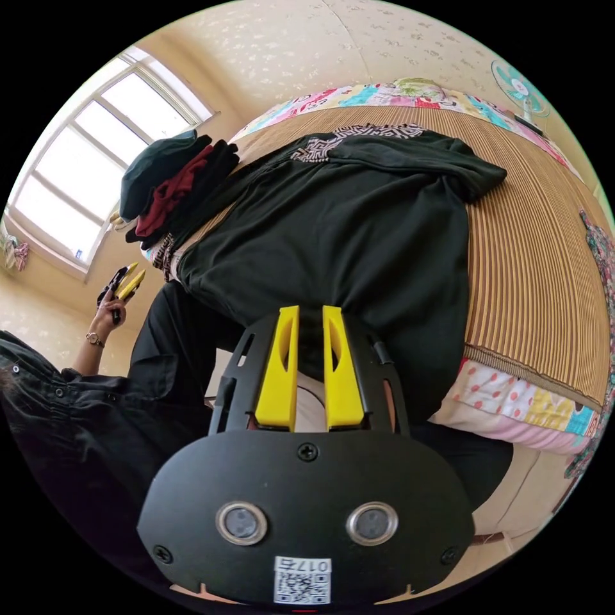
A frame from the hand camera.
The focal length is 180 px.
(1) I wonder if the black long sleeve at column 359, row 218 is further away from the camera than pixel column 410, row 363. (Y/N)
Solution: Y
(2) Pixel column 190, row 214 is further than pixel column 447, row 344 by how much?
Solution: 351 mm
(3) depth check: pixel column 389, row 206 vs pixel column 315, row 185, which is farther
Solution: Pixel column 315, row 185
